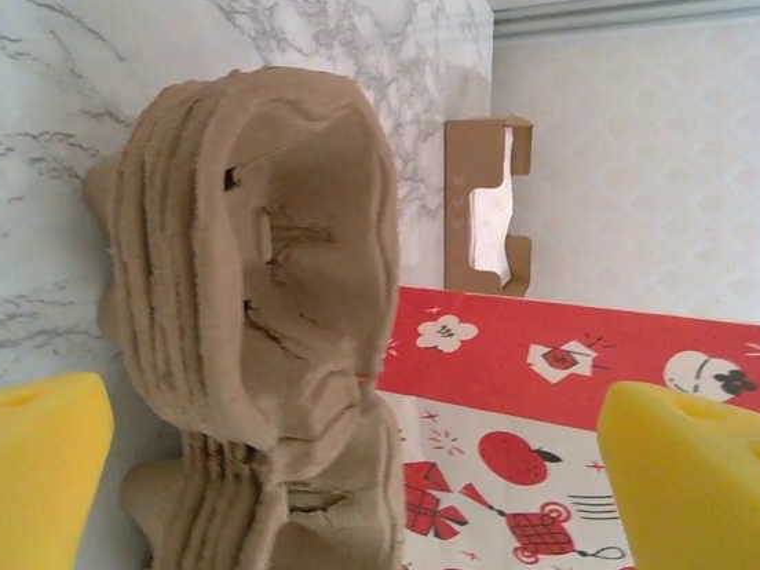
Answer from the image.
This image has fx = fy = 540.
Prompt: Tell me how far the end effector's fingertips are from the red gift bag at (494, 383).
A) 10.4 cm
B) 22.0 cm
Response: B

Prompt: For the next grasp on the cardboard box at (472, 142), shift left or shift right?
A) right
B) left
Response: A

Prompt: How far should I advance the hand so its fingertips are level with the cardboard box?
A) 42.1 cm
B) 27.5 cm
C) 64.5 cm
D) 17.9 cm
Response: A

